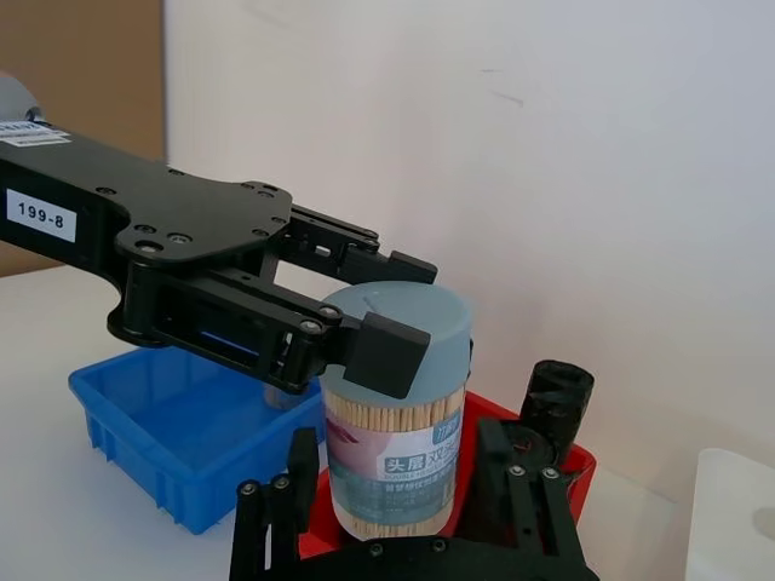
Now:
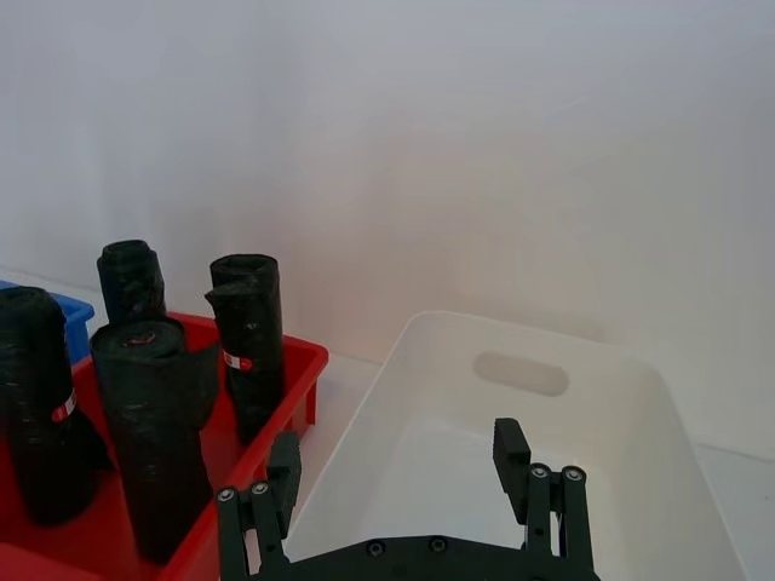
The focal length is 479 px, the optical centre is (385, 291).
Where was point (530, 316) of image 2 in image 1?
out of view
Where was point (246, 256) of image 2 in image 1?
[562, 364]
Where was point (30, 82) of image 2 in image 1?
[353, 158]
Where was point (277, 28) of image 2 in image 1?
[606, 153]
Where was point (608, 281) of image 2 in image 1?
out of view
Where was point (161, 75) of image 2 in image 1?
[475, 172]
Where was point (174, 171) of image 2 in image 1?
[459, 251]
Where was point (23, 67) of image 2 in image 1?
[352, 146]
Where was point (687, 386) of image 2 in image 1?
out of view
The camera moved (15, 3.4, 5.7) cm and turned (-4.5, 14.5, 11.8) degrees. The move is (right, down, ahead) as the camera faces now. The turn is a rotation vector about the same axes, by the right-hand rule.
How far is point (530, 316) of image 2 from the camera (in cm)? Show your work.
Match in image 1: out of view, so can't triangulate
Depth by eye ≈ 44.6 cm
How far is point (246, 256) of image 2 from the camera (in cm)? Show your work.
Match in image 1: (562, 364)
Lens distortion: small
Without the rotation = (562, 364) rotated by (4.5, -14.5, -11.8) degrees = (440, 300)
Disparity in x = 440 - 246 = 194 px
Pixels from centre = 440 - 385 = 55 px
Depth = (focal length * move right - pixels from centre * move ahead) / disparity = (479 * 15 - 55 * 5.7) / 194 = (7185 - 313.5) / 194 = 6871.5 / 194 = 35.4 cm
